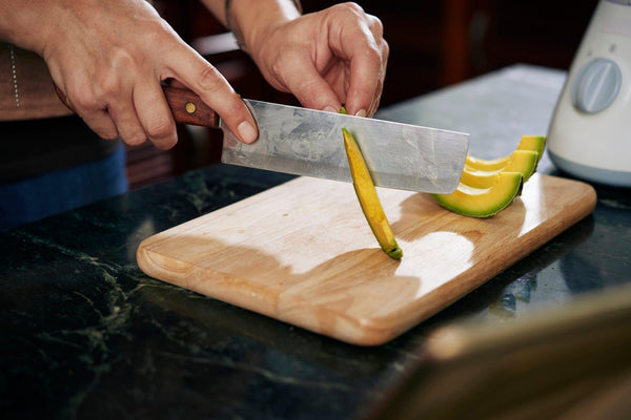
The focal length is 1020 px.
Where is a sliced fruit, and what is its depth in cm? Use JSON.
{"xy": [369, 197], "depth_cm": 68.6}
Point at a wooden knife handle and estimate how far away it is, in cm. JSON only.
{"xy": [177, 105], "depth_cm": 71.9}
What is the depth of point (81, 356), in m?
0.583
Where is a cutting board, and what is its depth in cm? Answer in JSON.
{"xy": [345, 259], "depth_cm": 66.7}
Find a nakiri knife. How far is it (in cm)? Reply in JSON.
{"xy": [326, 143], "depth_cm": 71.6}
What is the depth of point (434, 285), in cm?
62.8
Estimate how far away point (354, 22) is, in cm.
78.3
